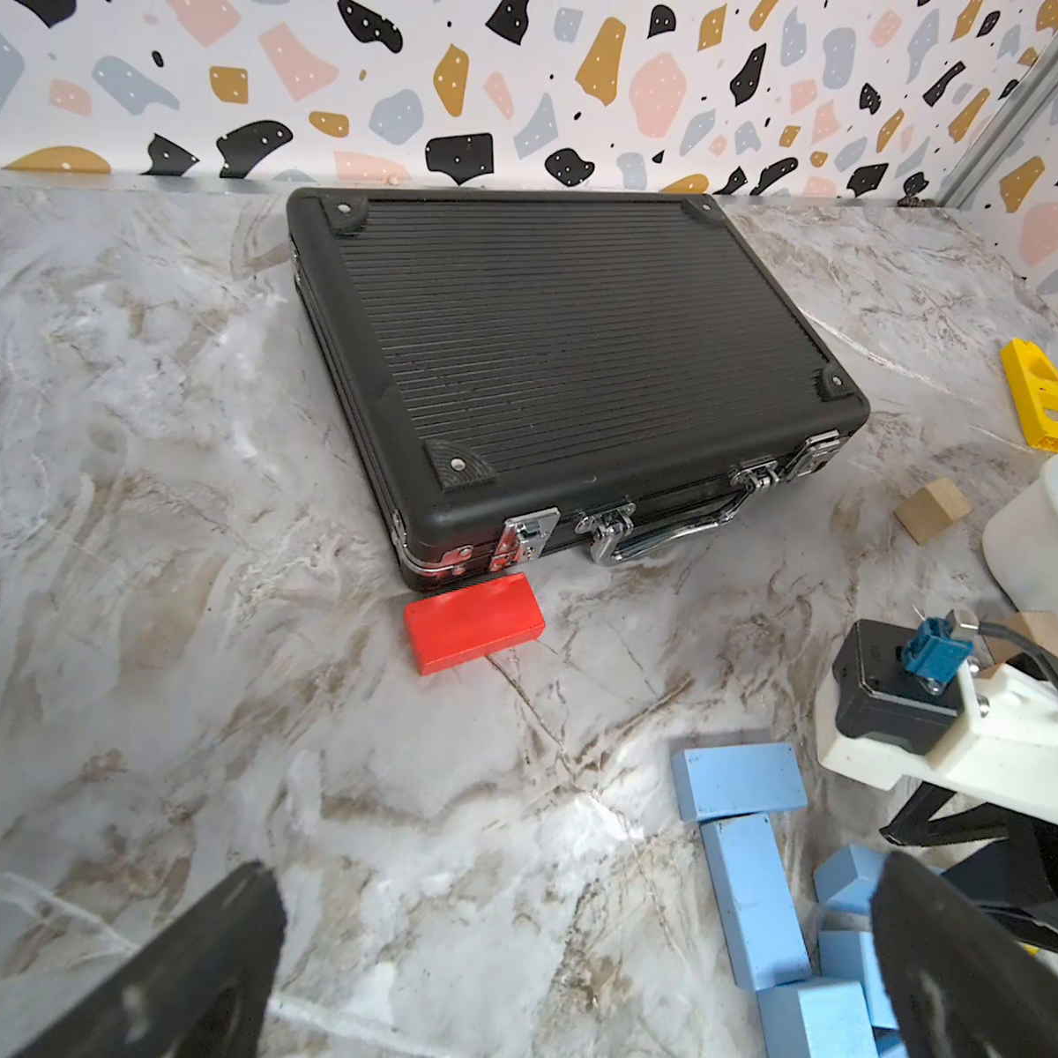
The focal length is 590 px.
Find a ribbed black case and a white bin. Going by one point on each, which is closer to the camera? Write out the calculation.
Ribbed black case: at (589, 380), depth ≈ 30.3 cm
White bin: at (1041, 560), depth ≈ 38.4 cm
Compare the depths: 30.3 < 38.4
Closer to the camera: ribbed black case
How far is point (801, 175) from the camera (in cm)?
64.7
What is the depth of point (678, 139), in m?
0.55
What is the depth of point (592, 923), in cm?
24.4
